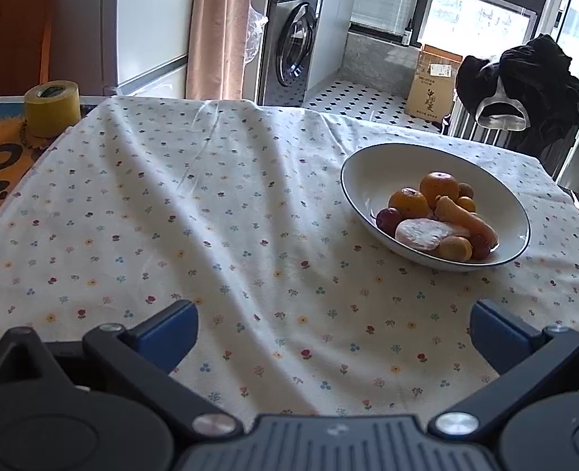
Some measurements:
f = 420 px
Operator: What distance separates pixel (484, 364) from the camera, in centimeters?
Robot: about 29.4 cm
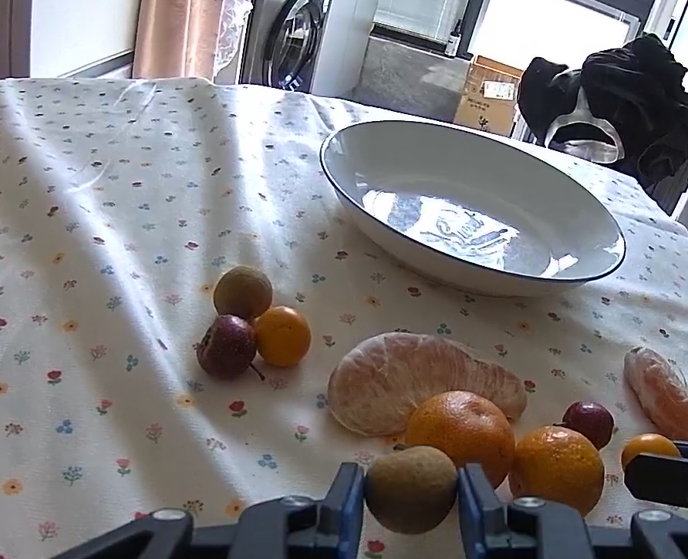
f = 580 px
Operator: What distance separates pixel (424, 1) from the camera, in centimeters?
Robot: about 269.9 cm
